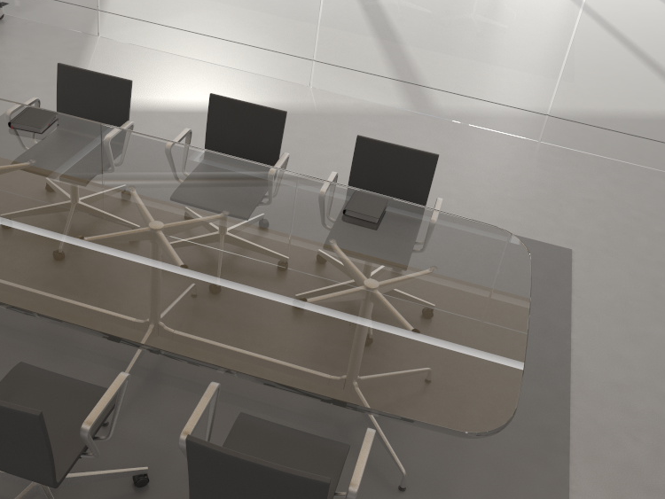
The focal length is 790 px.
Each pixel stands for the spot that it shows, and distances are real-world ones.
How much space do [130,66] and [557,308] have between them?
3850 mm

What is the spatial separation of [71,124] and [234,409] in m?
1.58

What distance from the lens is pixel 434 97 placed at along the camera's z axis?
6180mm

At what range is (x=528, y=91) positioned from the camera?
5.96 meters

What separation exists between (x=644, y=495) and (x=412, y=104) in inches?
147

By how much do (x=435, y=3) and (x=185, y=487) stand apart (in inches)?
162

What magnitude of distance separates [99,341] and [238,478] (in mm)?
1604

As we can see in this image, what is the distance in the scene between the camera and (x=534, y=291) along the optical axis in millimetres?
4432

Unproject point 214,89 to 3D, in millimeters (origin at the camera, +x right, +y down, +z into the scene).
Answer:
(-918, -1245, 6104)

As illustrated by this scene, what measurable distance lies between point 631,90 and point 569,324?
7.83 feet

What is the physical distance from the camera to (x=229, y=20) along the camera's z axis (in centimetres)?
629

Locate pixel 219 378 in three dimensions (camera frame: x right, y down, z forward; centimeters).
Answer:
(-51, 58, 352)

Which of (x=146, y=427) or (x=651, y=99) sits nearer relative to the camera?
(x=146, y=427)

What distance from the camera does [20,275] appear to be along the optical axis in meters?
2.79

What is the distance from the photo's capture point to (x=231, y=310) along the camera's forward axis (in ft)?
9.16

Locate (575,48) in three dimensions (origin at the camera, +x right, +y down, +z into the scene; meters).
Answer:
(1.76, -1.46, 5.71)

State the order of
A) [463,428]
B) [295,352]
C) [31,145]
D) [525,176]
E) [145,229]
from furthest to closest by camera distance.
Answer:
1. [525,176]
2. [31,145]
3. [145,229]
4. [295,352]
5. [463,428]

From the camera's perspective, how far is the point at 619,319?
4329mm

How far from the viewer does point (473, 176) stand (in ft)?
18.0

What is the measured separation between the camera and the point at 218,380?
11.5 feet

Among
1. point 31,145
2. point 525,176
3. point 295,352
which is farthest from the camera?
point 525,176

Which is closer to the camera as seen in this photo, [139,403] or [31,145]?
[139,403]

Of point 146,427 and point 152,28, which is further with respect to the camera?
point 152,28
